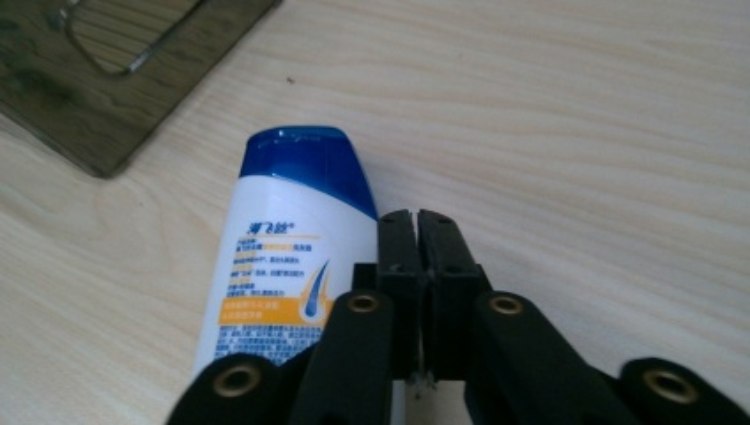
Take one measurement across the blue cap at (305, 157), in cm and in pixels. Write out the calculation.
Real span ≈ 4.5 cm
Edges: (248, 140), (365, 176)
Span in the image = √((365 − 248)² + (176 − 140)²) = 122 px
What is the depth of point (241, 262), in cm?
11.3
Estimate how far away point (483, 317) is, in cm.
6.6
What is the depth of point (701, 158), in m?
0.150
